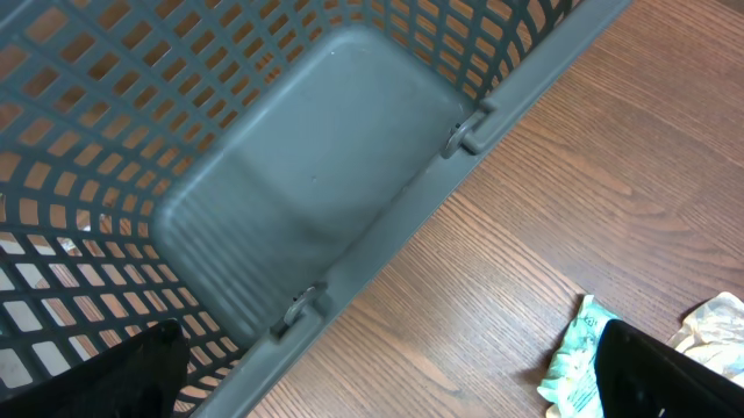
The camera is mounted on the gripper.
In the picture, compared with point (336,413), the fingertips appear higher.
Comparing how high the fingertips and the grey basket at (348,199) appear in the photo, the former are lower.
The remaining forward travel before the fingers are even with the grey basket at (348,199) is 316 millimetres.
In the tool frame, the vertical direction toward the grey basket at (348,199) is down.
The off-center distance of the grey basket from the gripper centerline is 29 millimetres to the left.
